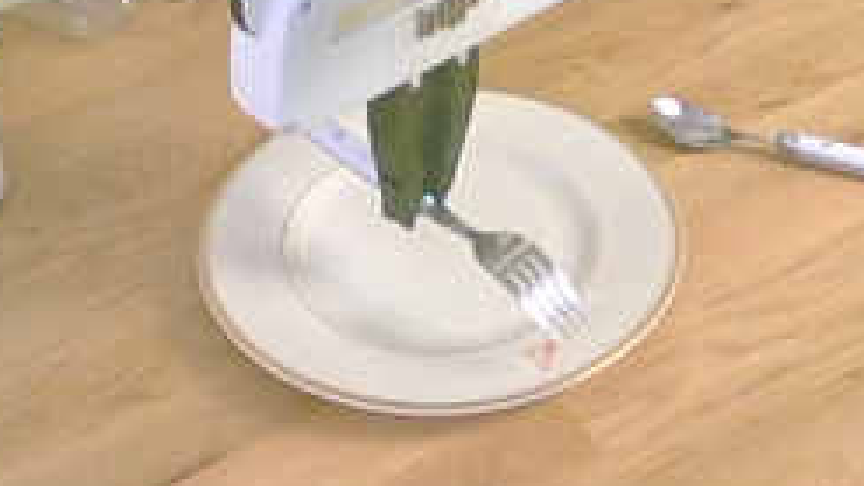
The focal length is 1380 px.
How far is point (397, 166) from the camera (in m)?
0.67
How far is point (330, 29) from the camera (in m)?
0.56
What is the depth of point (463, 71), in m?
0.65
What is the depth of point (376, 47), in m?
0.58
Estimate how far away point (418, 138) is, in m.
0.65
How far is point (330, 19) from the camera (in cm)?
56.0
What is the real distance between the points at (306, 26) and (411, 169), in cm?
13.0
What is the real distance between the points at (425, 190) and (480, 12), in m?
0.10
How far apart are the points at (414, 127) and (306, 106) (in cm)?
8.4
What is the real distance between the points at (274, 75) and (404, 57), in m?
0.07
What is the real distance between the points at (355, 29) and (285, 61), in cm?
3.6
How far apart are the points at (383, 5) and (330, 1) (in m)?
0.03
